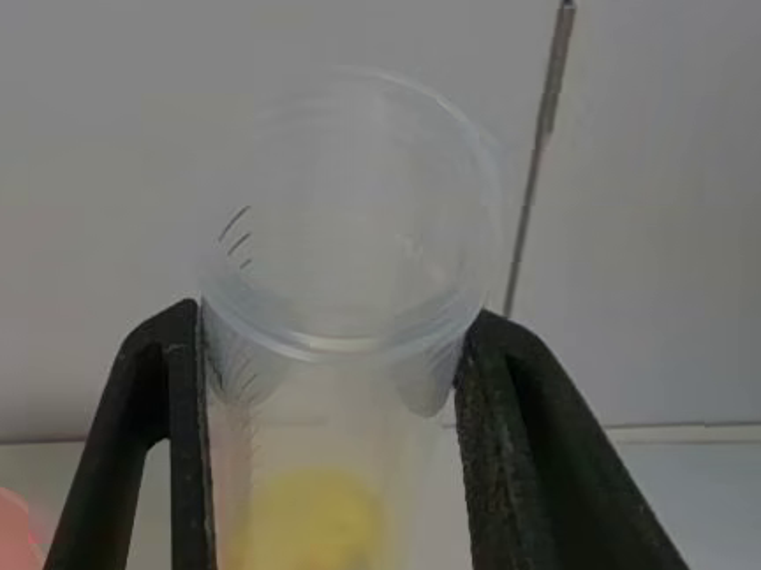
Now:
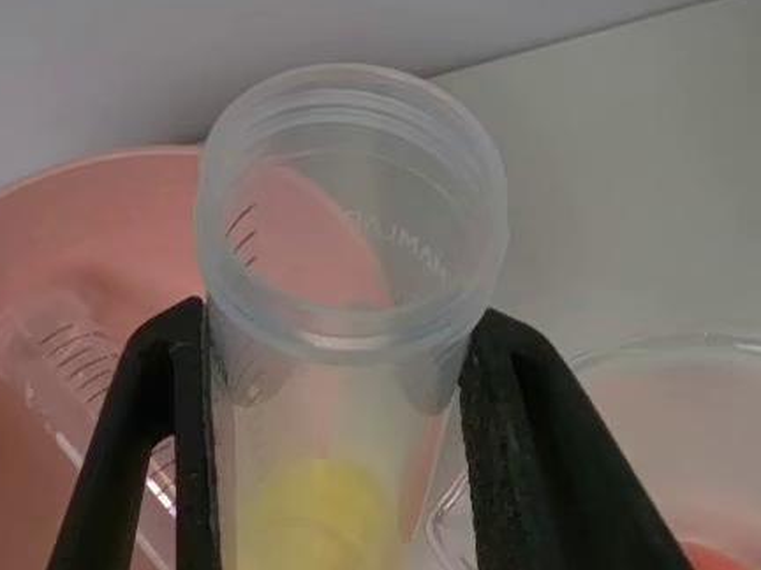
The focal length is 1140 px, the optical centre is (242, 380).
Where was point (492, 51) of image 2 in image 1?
hidden
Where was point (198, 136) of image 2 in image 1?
[16, 439]
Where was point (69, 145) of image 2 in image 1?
out of view
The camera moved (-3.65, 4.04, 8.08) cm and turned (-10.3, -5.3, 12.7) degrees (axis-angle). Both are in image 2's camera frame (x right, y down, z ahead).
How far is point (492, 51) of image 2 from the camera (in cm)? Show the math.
In image 1: hidden, so can't triangulate
Depth ≈ 38.6 cm
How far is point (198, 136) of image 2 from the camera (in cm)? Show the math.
In image 1: (16, 439)
Lens distortion: small
With the camera's turn undone = (16, 439) rotated by (10.3, 5.3, -12.7) degrees = (118, 272)
Disparity in y = 272 − 136 = 136 px
Pixels from centre = 272 − 380 = -108 px
Depth = (focal length × move down − pixels from centre × move ahead) / disparity = (1140 × 4.04 − (-108) × 8.08) / 136 = (4605.6 − (-872.64)) / 136 = 5478.24 / 136 = 40.3 cm
